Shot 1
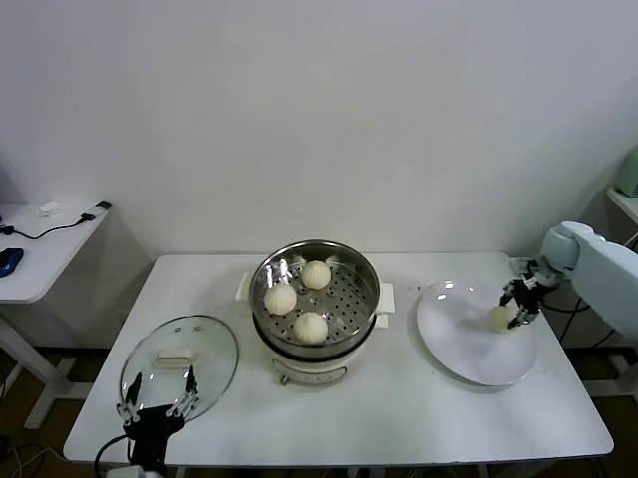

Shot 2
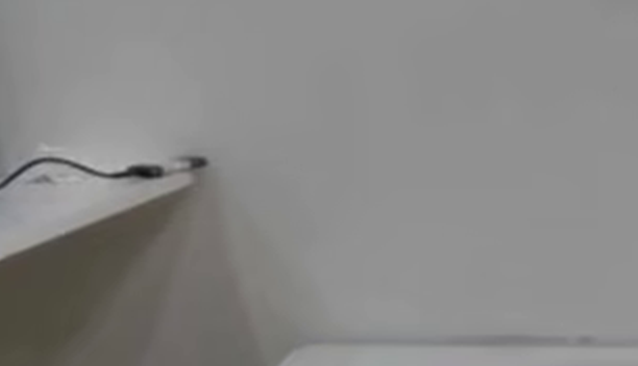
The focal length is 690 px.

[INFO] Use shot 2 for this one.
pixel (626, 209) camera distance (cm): 65
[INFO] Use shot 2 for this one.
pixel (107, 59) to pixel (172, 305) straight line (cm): 30
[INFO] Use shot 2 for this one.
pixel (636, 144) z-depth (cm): 63
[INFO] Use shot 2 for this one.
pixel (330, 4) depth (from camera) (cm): 72
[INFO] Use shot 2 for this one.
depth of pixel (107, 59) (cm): 83
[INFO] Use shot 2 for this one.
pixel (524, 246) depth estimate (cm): 69
